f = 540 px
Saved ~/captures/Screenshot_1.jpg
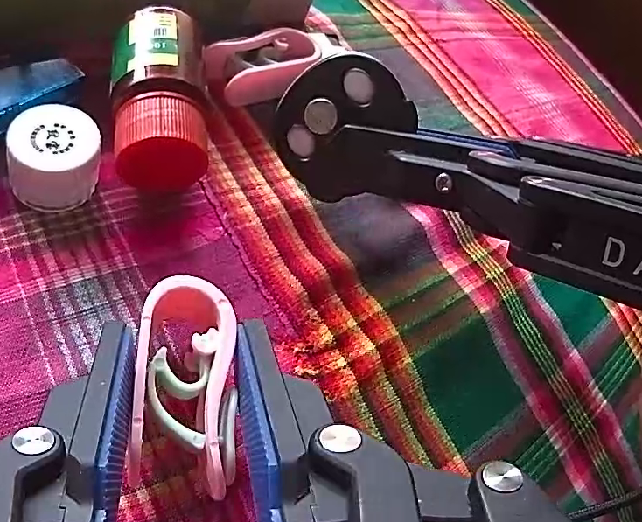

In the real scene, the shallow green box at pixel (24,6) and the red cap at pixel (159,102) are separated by 2.8 inches, point to point.
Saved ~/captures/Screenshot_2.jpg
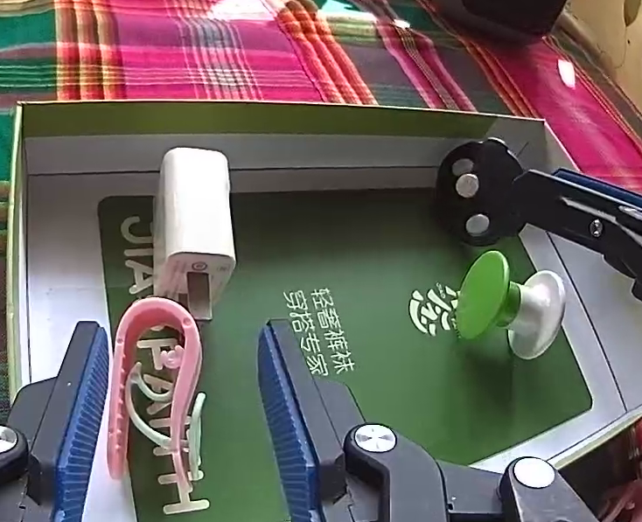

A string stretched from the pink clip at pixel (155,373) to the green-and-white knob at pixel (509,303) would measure 4.8 inches.
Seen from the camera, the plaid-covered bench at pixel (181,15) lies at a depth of 10.3 inches.
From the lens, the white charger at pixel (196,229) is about 5.7 inches away.
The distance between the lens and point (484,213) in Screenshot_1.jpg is 4.7 inches.
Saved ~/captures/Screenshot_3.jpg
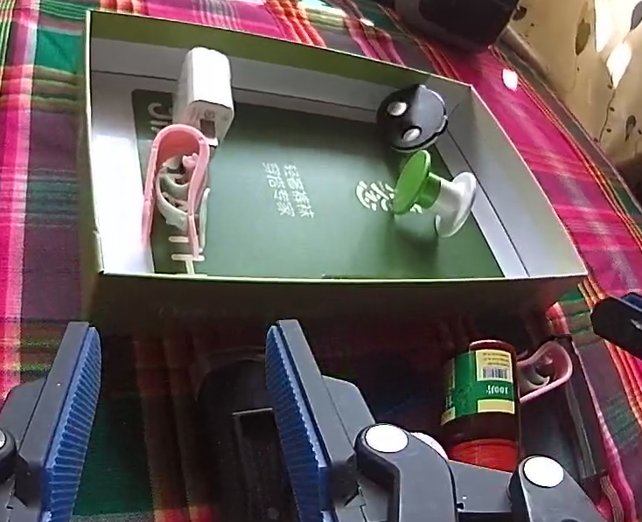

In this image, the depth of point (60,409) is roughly 3.2 inches.
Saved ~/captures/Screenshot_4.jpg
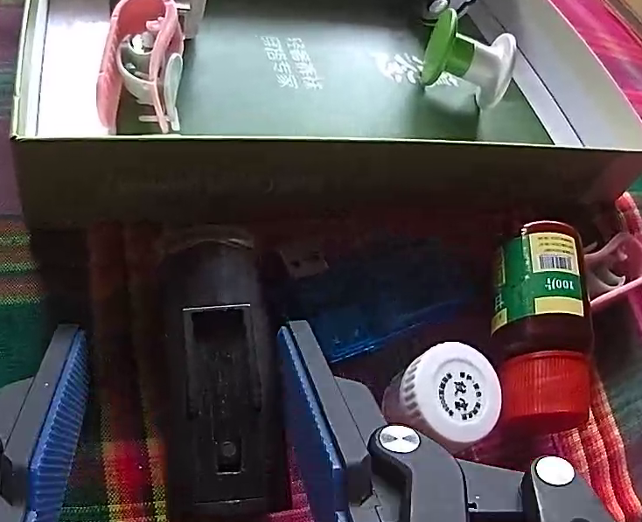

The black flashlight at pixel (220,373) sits 4.3 inches from the camera.
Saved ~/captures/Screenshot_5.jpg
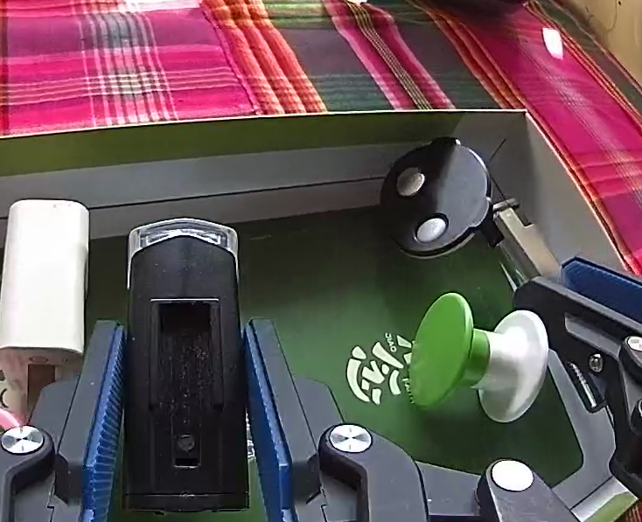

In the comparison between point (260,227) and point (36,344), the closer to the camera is point (36,344).
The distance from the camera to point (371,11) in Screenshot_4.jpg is 9.3 inches.
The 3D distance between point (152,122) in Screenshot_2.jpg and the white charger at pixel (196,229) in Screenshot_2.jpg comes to 2.0 inches.
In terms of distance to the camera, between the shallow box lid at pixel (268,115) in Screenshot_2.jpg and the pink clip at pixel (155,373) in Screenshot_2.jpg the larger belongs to the shallow box lid.
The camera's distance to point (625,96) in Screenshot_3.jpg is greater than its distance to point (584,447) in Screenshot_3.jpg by 15.5 inches.
